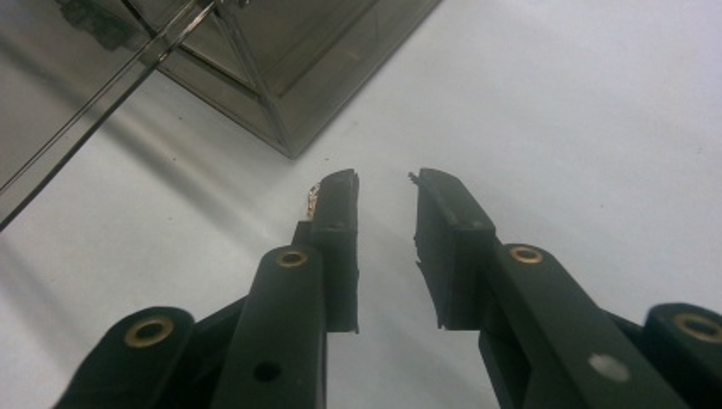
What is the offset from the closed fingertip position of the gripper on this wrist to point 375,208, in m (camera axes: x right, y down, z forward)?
(-0.003, -0.005, 0.026)

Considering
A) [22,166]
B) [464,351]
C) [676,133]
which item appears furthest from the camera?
[22,166]

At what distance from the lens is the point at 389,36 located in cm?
15.6

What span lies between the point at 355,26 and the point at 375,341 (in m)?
0.109

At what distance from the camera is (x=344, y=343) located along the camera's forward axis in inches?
4.70

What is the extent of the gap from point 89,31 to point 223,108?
0.357 ft

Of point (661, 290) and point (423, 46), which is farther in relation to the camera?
point (423, 46)

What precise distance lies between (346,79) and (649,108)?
120mm

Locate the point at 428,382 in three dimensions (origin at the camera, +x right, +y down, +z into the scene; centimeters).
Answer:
(2.1, 5.5, 11.3)

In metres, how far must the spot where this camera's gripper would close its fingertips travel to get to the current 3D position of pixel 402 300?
0.029

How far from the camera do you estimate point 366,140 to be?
0.495 ft

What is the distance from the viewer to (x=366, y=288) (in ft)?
0.416

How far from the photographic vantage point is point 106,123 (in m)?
0.168

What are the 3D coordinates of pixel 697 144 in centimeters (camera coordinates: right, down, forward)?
(12.5, -2.2, 13.6)

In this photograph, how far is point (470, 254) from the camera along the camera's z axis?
7.4 cm

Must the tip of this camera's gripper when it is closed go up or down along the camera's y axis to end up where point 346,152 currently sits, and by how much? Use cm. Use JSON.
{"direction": "up", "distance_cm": 2.7}

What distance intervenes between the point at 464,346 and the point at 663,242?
7.6cm

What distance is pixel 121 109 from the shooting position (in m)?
0.171

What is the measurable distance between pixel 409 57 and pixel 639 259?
0.391 ft

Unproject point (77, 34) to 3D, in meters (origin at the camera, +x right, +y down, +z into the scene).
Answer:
(-0.151, -0.090, 0.196)

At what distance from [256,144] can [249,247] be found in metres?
0.046

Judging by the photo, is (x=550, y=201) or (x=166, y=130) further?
(x=166, y=130)

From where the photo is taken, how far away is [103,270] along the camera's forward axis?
0.453 feet

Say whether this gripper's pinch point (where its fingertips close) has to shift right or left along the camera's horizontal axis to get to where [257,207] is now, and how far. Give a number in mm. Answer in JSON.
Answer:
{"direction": "left", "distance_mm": 48}

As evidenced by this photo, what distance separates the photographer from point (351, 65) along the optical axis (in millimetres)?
144

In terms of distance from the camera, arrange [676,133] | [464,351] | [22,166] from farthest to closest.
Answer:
[22,166], [676,133], [464,351]
